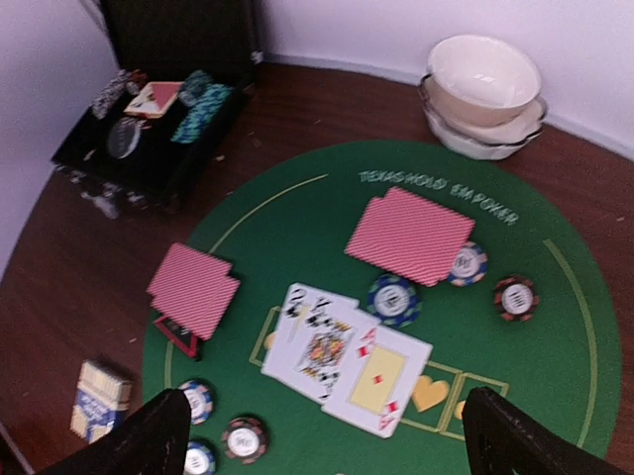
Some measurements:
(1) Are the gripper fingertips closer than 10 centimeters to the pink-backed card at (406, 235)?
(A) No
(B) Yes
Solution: (A) No
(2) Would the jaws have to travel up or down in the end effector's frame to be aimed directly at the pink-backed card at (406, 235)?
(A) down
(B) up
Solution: (A) down
